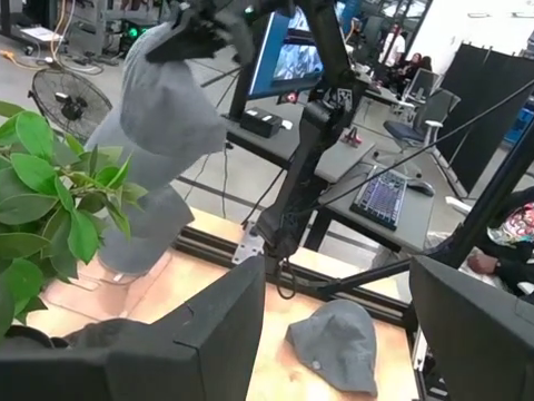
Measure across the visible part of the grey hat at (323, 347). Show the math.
Physical size ≈ 17.2 cm
Edge pixels: (292, 348), (376, 347)
Size in pixels = √((376 − 292)² + (348 − 347)²) = 84 px
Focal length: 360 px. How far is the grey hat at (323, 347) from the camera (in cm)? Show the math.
Depth = focal length × physical size / size in pixels = 360 × 17.2 / 84 = 73.7 cm
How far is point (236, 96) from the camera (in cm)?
114.0
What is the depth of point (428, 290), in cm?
9.2
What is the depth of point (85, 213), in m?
0.29
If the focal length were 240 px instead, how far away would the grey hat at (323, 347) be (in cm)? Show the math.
Depth = focal length × physical size / size in pixels = 240 × 17.2 / 84 = 49.1 cm
